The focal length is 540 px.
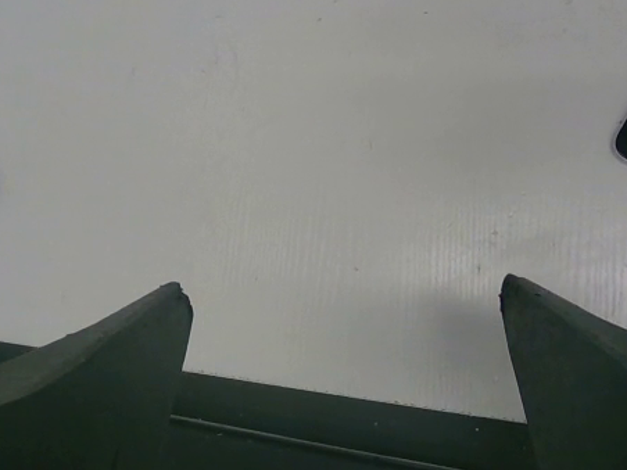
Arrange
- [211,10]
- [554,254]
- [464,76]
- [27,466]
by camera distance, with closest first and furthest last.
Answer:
[27,466], [554,254], [464,76], [211,10]

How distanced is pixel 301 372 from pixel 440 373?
0.307 ft

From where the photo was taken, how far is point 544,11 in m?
0.33

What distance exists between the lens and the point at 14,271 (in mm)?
471

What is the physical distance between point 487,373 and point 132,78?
0.35 metres

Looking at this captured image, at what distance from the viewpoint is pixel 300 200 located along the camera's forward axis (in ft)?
1.24

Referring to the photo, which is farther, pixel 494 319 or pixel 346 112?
pixel 346 112

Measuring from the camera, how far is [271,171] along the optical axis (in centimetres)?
38.7

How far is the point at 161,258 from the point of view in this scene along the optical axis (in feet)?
1.37

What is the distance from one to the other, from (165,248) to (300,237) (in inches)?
4.34

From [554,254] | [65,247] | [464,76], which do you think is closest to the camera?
[554,254]

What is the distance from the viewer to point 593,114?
0.31 metres

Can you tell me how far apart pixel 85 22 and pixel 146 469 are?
443mm

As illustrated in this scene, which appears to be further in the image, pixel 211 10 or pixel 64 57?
pixel 64 57

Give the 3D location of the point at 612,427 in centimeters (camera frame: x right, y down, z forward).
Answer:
(4.8, 3.1, 8.4)

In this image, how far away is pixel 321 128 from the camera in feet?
1.23

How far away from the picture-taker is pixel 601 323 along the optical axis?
104mm

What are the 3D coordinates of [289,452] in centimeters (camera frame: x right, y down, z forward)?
(-1.6, 14.5, 36.5)

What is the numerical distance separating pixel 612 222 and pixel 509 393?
117mm

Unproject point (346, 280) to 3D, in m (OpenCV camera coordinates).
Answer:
(0.022, 0.030, 0.361)

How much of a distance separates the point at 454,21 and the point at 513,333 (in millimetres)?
271

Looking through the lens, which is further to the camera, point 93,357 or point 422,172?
point 422,172

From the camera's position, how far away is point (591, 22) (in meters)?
0.31
